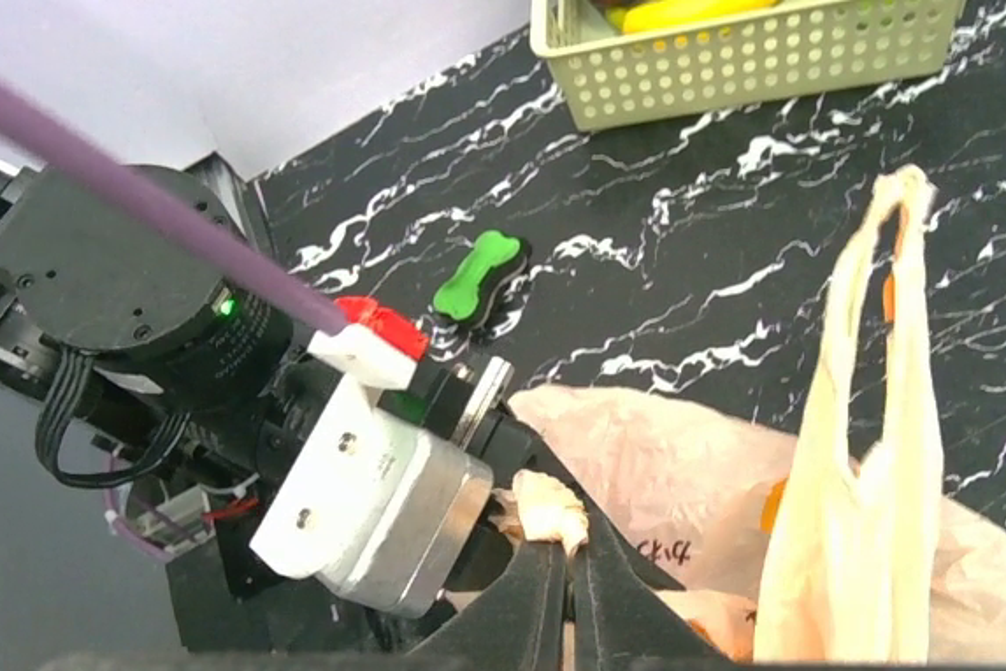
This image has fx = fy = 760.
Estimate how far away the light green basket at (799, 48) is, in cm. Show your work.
Real size ≈ 27.7 cm
Edge pixels: (548, 64), (941, 64)
Apparent size = 941 − 548 = 393 px
Distance from the camera = focal length × real size ÷ apparent size = 760 × 27.7 ÷ 393 = 53.6 cm
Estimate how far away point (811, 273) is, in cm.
49.7
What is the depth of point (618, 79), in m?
0.543
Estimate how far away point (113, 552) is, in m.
0.537
